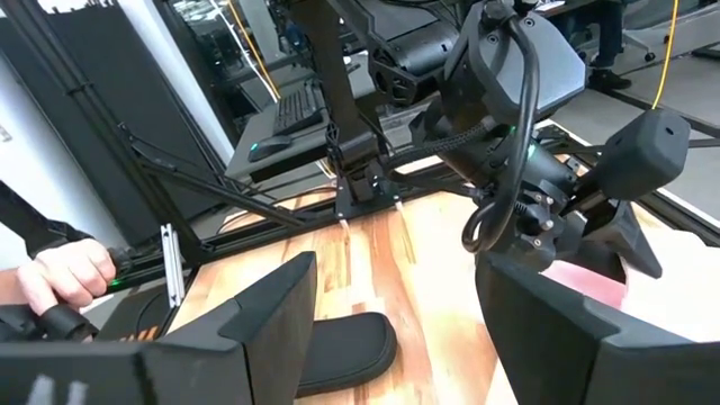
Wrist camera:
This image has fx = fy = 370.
<question>What is the distance between the camera and the spot at (258, 343)? Report lengths in cm. Leave out the unit.</question>
<answer>6.1</answer>
<question>What is the distance between the camera and the spot at (277, 321)? Report lengths in cm. Leave out the unit.</question>
<answer>6.9</answer>
<question>What is the distance between the camera and the spot at (200, 151)? Report lengths in cm. Leave out the unit.</question>
<answer>336.3</answer>
<question>What is the distance between the camera and the spot at (208, 57)? Report lengths in cm. Leave out the unit.</question>
<answer>354.2</answer>
